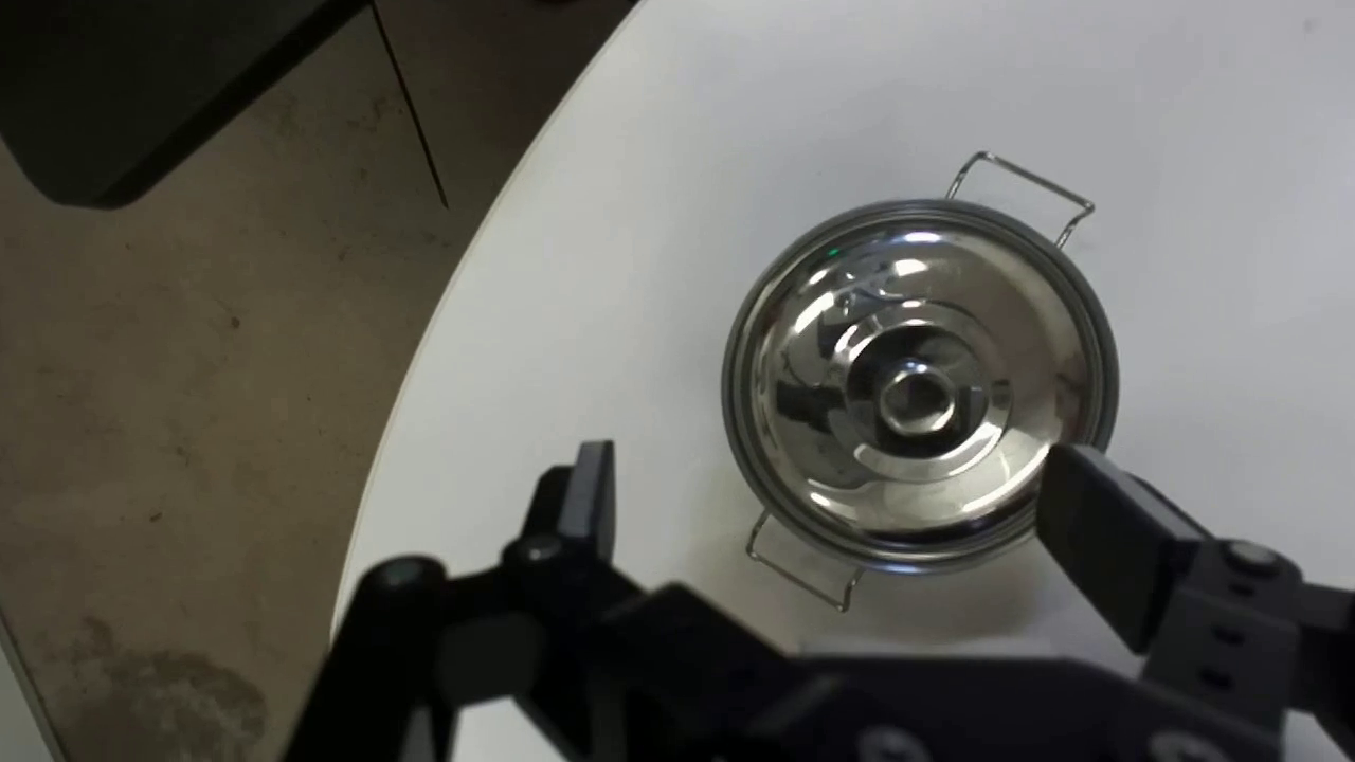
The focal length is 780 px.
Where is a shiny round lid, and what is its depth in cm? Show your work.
Location: (919, 358)
Endpoints: (790, 527), (1039, 236)
Apparent size = √((1039 - 790)² + (527 - 236)²) = 383 px
True size ≈ 9.5 cm
Depth = focal length × true size / apparent size = 780 × 9.5 / 383 = 19.3 cm
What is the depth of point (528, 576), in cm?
10.9
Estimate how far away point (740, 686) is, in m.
0.083
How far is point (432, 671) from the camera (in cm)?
9.0
